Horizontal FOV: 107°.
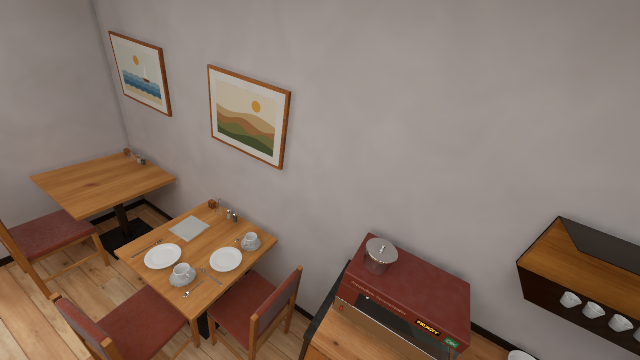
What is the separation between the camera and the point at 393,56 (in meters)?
1.009

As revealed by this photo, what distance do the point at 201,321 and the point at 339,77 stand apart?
210.9cm

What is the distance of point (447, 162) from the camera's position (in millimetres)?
1068

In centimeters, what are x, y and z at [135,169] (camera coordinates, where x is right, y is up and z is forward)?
(-173.5, 9.9, 225.2)

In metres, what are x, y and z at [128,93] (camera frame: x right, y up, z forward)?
(-1.679, 0.758, 2.100)

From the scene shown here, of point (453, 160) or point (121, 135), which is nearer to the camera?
point (453, 160)

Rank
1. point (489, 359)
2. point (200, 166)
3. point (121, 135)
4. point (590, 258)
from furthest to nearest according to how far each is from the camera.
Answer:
point (121, 135), point (200, 166), point (489, 359), point (590, 258)

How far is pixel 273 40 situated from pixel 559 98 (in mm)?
1229

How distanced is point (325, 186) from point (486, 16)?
1.029 meters

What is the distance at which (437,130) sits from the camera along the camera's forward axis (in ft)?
3.402

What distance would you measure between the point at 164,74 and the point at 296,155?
48.15 inches

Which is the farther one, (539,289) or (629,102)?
(539,289)

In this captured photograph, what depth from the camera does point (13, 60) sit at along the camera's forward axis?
1.665 meters

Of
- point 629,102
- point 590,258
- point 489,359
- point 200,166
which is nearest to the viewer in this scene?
point 629,102

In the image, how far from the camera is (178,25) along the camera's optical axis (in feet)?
5.032

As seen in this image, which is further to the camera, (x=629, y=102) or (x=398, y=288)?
(x=398, y=288)

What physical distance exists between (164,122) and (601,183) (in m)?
2.664

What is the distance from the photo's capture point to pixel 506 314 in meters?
1.213

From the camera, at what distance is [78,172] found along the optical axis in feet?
6.814

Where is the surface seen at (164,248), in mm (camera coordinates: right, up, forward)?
(-1037, -457, 1598)

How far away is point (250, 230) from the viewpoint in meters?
1.880

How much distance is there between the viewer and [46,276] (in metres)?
2.031

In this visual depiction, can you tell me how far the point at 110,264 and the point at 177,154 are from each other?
120.7cm
